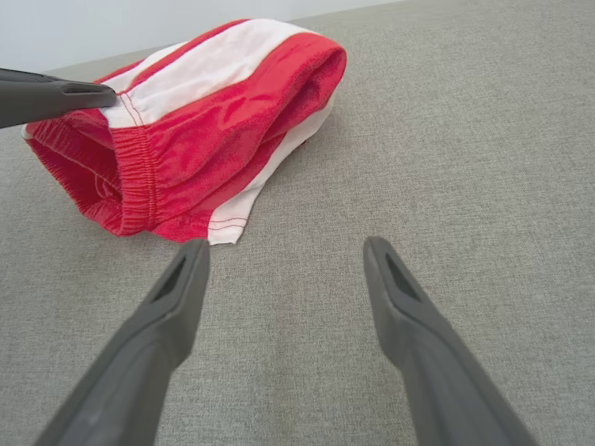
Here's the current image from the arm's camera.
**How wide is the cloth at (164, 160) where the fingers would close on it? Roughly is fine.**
11 centimeters, roughly.

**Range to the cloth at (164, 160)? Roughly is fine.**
About 21 centimeters from the camera.

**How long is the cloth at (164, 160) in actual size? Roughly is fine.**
around 19 centimeters

